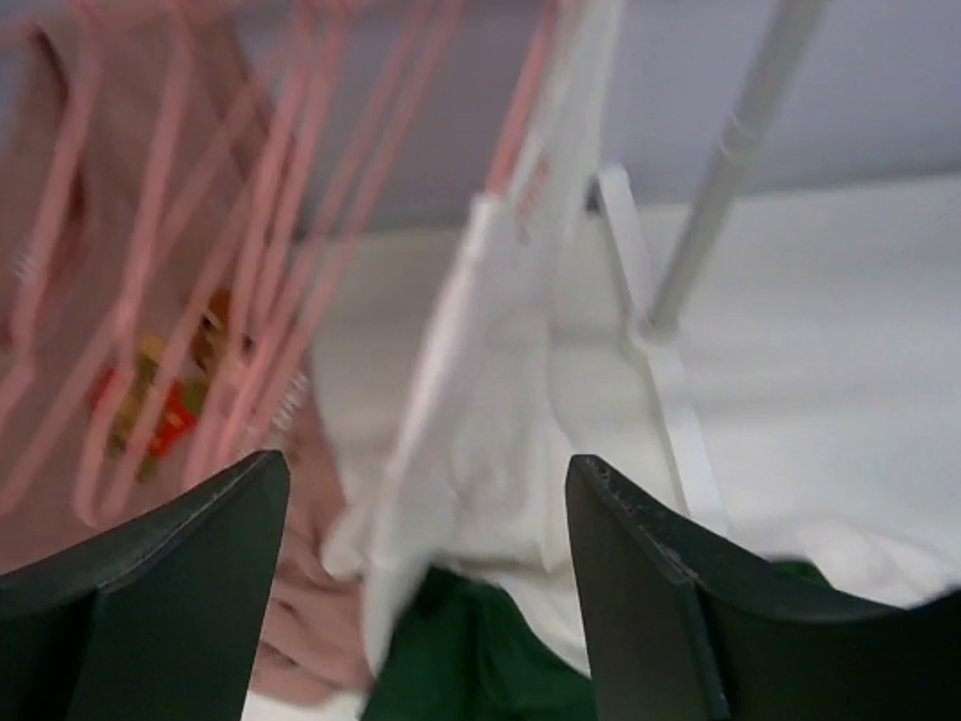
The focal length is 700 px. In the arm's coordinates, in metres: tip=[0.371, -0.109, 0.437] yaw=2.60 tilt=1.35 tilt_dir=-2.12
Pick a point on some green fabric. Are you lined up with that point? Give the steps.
Green fabric: at (469, 693)
Spot straight below the gripper: (425, 645)
Error right in the image ≈ 0.028 m
Error up in the image ≈ -0.025 m
Image right, in the arm's axes = (cos(yaw), sin(yaw)) = (cos(2.60), sin(2.60)) = (-0.857, 0.516)
Image up, in the arm's axes = (-sin(yaw), cos(yaw)) = (-0.516, -0.857)
Move = error right × image right + error up × image up = 0.028 × (-0.857, 0.516) + (-0.025) × (-0.516, -0.857) = (-0.011, 0.036) m
Target = tip + move = (0.371, -0.109) + (-0.011, 0.036) = (0.360, -0.073) m
Distance to move = √((-0.011)² + 0.036²) = 0.038 m
Lined up (within 0.02 m)? 0.038 ≥ 0.02, so no
